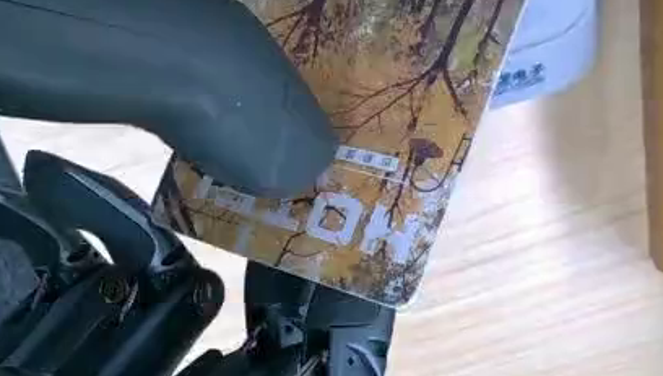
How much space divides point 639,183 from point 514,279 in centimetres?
6.7

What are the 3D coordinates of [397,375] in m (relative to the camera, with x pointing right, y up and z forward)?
(0.030, -0.086, 0.317)

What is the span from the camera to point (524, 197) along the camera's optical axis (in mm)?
300

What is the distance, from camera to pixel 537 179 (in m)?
0.299

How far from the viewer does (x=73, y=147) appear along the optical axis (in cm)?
28.1

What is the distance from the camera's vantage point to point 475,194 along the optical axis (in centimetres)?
29.5

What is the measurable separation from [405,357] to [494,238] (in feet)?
0.219

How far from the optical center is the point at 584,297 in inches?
12.61

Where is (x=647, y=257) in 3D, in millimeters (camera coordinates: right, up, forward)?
(143, -32, 318)

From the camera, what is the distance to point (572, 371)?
0.333 metres

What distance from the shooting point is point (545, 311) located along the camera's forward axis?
1.049 ft

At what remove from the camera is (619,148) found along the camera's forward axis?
0.301 m

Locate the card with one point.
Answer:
(382, 38)
